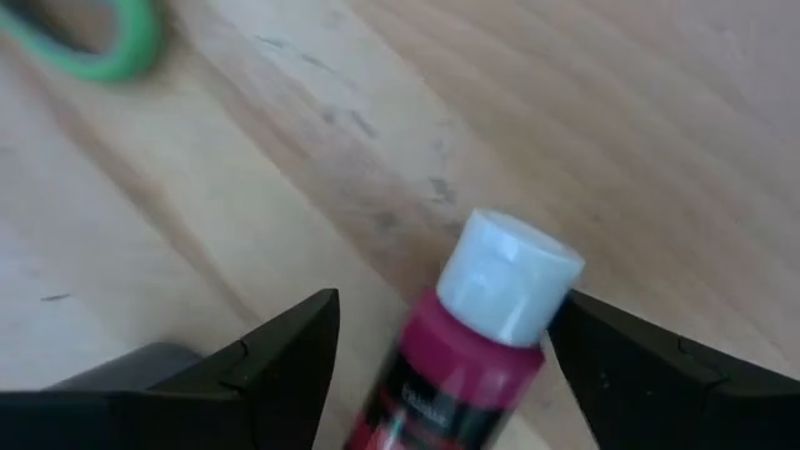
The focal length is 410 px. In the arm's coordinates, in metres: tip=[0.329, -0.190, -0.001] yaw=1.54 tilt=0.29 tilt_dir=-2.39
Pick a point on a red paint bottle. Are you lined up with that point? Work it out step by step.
Red paint bottle: at (469, 344)
Going straight down, the gripper lands at: (440, 299)
Gap right in the image ≈ 0.009 m
Gap up in the image ≈ -0.003 m
Image right, in the arm's axes = (cos(yaw), sin(yaw)) = (cos(1.54), sin(1.54)) = (0.031, 1.000)
Image up, in the arm's axes = (-sin(yaw), cos(yaw)) = (-1.000, 0.031)
Move = gap right · image right + gap up · image up = 0.009 · (0.031, 1.000) + (-0.003) · (-1.000, 0.031) = (0.003, 0.009) m
Target = tip + move = (0.329, -0.190) + (0.003, 0.009) = (0.332, -0.181) m
Distance to move = √(0.003² + 0.009²) = 0.009 m
Lined up (within 0.02 m)? 0.009 < 0.02, so yes
